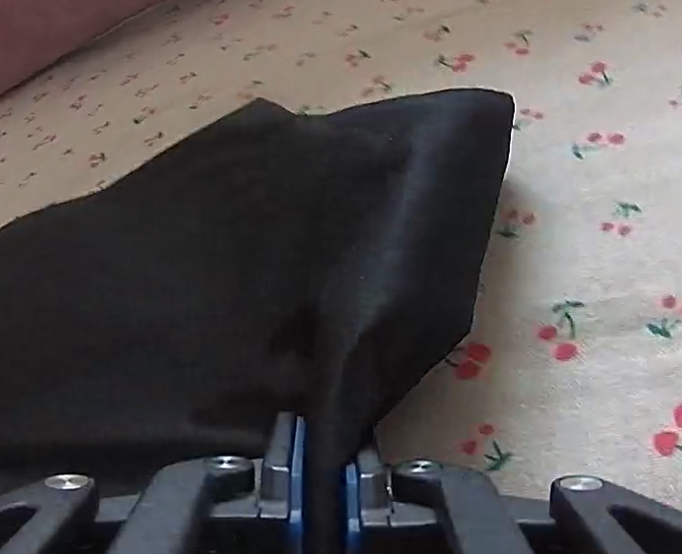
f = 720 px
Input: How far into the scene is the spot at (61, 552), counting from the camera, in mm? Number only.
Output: 79
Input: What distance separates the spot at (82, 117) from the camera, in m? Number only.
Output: 0.49
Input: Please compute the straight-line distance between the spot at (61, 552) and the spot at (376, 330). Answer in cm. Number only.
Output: 9
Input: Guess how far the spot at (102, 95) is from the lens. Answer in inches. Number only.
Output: 20
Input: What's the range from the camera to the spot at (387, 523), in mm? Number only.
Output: 98
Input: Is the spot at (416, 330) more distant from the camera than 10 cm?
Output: yep
